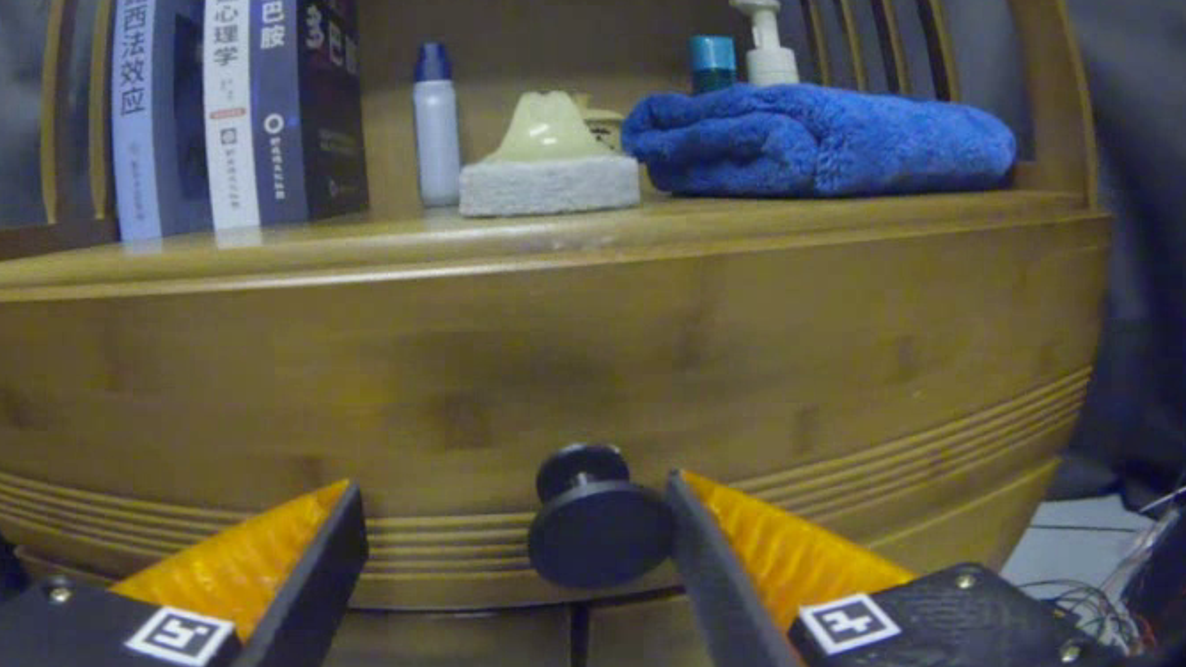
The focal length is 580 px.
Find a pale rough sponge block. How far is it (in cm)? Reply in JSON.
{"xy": [545, 187], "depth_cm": 21.3}
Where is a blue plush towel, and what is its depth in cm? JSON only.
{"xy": [741, 142], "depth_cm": 22.9}
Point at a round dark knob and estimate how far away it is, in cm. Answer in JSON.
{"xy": [600, 536], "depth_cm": 12.6}
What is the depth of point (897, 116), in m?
0.20
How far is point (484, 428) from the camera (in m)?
0.16
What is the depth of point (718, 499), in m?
0.13
